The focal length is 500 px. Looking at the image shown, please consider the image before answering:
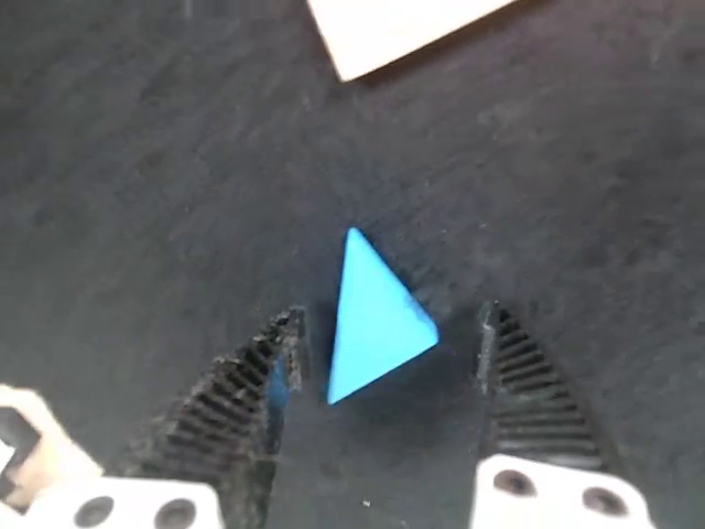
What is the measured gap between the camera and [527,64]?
100 millimetres

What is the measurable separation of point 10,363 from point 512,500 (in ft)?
0.462

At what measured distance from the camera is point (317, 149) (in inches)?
4.31

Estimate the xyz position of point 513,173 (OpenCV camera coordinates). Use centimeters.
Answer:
(3.3, -2.0, 11.1)

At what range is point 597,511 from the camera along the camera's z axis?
0.074 meters

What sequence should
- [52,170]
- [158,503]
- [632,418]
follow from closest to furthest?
1. [158,503]
2. [52,170]
3. [632,418]

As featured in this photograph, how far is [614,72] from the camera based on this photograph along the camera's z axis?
0.100 metres

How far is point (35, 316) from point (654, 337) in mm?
165

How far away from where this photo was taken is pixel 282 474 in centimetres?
16.1

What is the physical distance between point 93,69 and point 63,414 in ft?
0.340

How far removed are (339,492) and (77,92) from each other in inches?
5.39

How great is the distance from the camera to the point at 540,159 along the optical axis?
10.9 centimetres

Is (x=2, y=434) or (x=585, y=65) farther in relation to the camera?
(x=2, y=434)

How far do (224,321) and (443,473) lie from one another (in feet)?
0.280

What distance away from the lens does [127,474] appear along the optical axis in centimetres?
7.8

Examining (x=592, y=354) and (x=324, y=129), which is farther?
(x=592, y=354)

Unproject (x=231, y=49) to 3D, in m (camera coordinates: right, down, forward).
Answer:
(-0.027, -0.044, 0.101)

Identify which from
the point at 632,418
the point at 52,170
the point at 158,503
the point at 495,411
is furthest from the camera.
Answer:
the point at 632,418

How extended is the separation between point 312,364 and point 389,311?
0.031 metres

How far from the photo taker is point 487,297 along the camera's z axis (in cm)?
12.7

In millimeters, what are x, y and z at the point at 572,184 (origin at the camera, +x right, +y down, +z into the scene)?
(47, -18, 112)

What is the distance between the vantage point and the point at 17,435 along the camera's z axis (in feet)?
0.504

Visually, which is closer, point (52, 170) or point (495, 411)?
point (495, 411)
